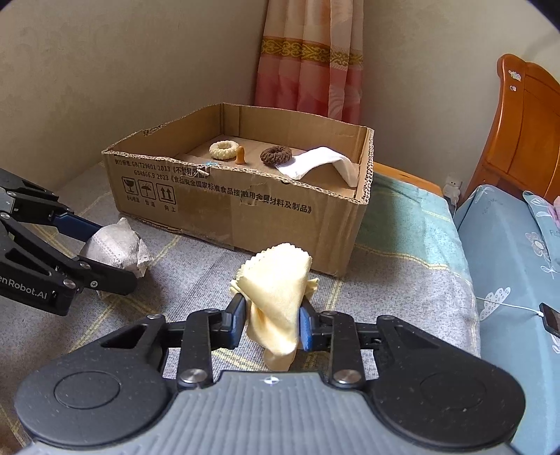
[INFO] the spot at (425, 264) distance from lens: 23.8 centimeters
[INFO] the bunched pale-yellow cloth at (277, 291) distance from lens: 12.9 centimeters
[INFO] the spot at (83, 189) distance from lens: 30.4 centimeters
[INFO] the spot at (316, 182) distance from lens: 30.2 centimeters
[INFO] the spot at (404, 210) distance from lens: 31.3 centimeters
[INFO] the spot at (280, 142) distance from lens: 41.0 centimeters
